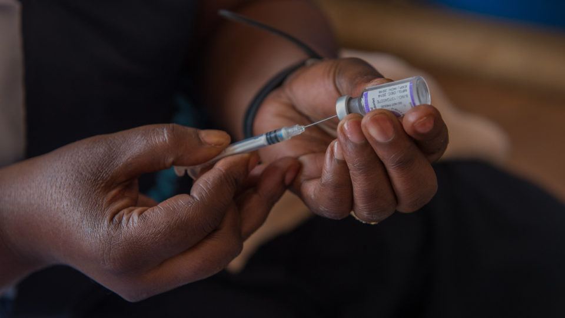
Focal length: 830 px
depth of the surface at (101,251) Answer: 32.6 centimeters
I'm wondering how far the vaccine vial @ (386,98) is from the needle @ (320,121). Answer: 4.3 centimeters
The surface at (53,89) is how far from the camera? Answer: 39.2 centimeters
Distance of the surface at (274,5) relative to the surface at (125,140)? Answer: 17.0 centimeters
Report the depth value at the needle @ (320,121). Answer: 35.8 centimeters
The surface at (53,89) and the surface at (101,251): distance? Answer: 10.2 centimeters
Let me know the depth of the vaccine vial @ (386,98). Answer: 32.3 centimeters
